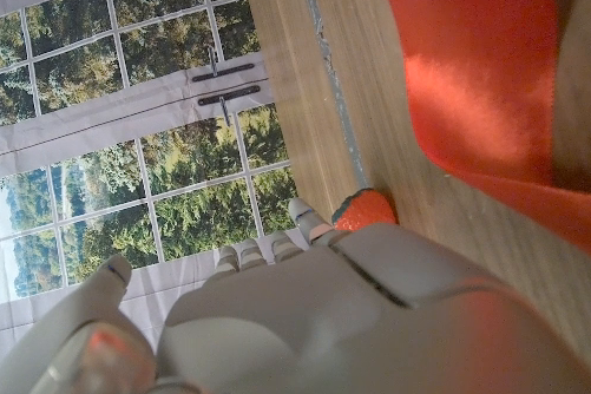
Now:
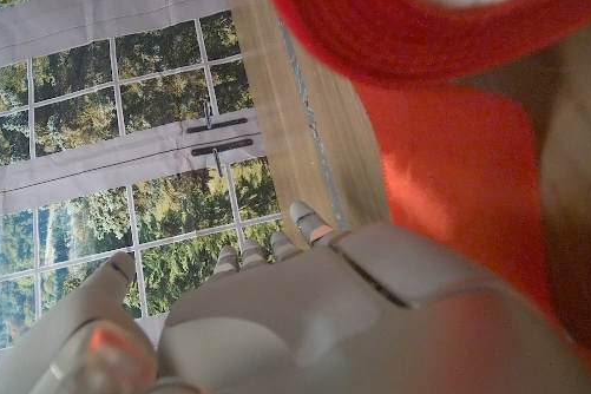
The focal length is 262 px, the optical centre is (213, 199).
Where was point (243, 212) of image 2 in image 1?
[252, 161]
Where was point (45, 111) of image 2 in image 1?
[45, 65]
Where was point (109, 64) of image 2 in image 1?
[106, 10]
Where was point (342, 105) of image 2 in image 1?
[361, 29]
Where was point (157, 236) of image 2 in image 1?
[168, 187]
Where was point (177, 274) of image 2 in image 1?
[190, 222]
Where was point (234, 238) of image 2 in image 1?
[243, 187]
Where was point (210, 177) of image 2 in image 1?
[218, 127]
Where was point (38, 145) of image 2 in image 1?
[42, 102]
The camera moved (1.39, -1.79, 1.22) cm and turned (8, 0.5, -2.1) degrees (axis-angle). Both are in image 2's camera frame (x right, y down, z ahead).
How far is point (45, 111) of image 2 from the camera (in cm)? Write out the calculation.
Match in image 1: (45, 65)
Lens distortion: small, but non-square pixels can throw off triangulation
Depth by eye ≈ 57.6 cm
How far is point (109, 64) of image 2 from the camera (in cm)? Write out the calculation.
Match in image 1: (106, 10)
Lens distortion: small, but non-square pixels can throw off triangulation
Depth by eye ≈ 58.7 cm
